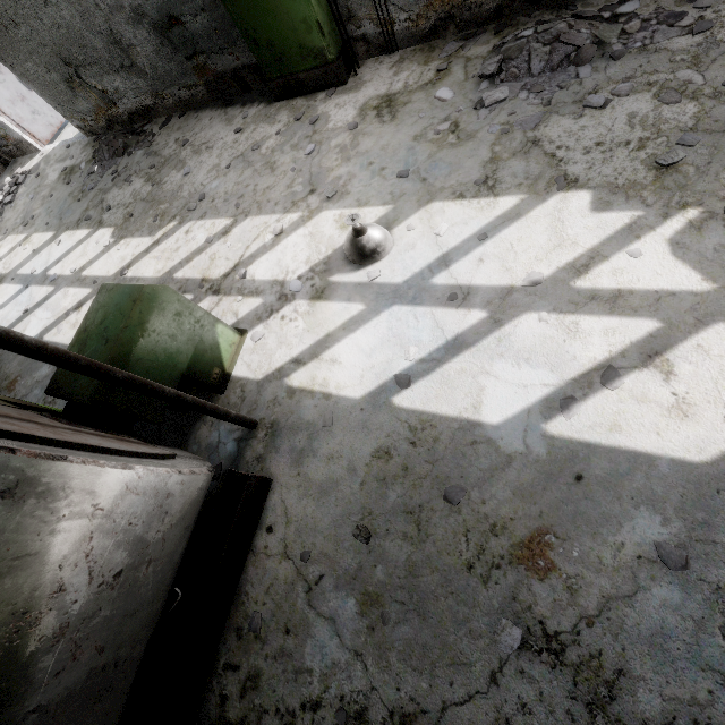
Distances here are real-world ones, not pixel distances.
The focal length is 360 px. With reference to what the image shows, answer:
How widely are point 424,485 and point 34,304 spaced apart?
8.25 metres

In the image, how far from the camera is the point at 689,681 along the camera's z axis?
82.9 inches

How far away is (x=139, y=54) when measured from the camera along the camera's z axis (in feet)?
22.1

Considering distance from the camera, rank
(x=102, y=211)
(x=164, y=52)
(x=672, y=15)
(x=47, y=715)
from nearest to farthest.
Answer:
(x=47, y=715)
(x=672, y=15)
(x=164, y=52)
(x=102, y=211)

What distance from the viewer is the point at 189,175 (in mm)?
6578

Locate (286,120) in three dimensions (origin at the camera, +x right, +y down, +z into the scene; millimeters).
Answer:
(-1268, -4011, 6012)

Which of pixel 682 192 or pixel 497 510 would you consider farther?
pixel 682 192

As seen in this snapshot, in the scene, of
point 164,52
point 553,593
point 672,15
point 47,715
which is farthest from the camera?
point 164,52

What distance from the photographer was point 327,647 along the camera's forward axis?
2889 mm

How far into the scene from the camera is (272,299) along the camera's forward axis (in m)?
4.58

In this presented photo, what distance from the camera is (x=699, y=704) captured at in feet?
6.75

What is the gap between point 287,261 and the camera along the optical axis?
4.74m

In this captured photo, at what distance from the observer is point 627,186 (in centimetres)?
335

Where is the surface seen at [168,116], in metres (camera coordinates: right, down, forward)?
(-4.24, -5.37, 7.90)

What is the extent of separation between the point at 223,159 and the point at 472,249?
5.01 meters

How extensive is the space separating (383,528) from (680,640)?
6.44 ft

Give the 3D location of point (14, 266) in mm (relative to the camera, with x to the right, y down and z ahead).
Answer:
(-7778, -2137, 8094)

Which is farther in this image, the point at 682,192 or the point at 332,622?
the point at 682,192

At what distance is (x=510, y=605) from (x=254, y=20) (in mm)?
7625

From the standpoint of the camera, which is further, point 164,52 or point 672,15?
point 164,52

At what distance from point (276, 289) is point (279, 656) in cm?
375

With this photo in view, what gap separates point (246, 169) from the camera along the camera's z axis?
593 cm

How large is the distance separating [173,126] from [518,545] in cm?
949
